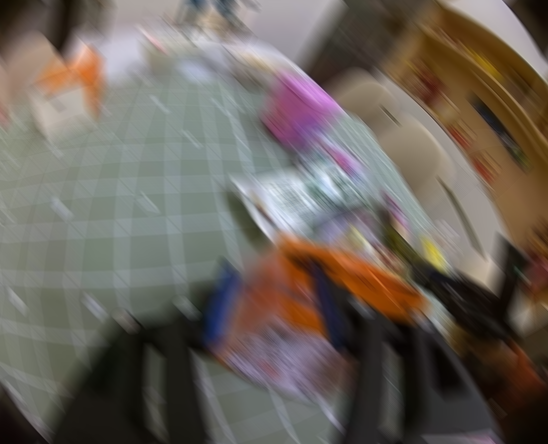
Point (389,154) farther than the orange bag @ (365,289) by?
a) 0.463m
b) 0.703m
b)
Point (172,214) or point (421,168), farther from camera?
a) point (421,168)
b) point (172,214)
a)
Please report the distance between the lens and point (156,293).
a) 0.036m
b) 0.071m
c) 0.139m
c)
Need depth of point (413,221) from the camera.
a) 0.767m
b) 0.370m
b)
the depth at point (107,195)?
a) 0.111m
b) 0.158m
b)
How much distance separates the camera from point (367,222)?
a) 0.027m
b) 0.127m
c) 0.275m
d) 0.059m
c)
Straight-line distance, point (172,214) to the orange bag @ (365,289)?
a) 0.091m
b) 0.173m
b)
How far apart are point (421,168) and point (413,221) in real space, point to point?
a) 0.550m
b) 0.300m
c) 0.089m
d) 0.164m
a)
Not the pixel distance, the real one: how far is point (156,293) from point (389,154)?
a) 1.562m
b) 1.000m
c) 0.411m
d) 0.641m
b)
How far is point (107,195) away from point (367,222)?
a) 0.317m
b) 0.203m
a)
